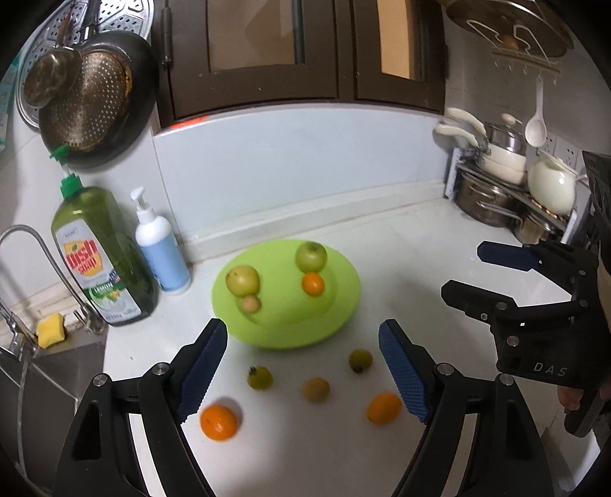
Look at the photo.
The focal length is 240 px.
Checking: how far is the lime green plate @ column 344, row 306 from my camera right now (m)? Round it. approximately 0.31 meters
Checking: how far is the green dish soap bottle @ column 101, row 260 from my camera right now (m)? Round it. approximately 0.23 meters
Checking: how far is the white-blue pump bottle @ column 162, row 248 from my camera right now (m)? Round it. approximately 0.30 meters
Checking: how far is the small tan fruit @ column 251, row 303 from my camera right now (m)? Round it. approximately 0.31 meters
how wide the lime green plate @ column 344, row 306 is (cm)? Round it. approximately 22 centimeters
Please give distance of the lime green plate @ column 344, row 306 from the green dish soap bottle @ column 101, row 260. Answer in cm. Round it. approximately 34 centimeters
